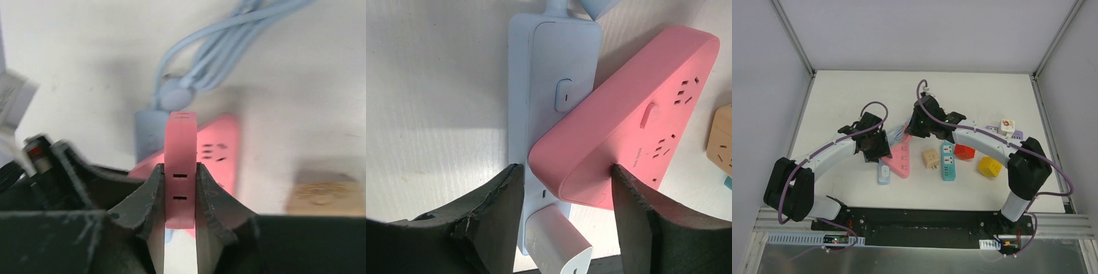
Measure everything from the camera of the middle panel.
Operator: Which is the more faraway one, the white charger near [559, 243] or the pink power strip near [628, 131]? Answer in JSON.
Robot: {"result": "white charger"}
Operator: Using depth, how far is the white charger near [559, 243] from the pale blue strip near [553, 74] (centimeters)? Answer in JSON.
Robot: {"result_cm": 10.3}
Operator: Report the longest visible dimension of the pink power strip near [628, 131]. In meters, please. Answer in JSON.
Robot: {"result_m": 0.119}
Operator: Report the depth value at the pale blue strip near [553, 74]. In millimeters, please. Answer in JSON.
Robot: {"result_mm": 122}
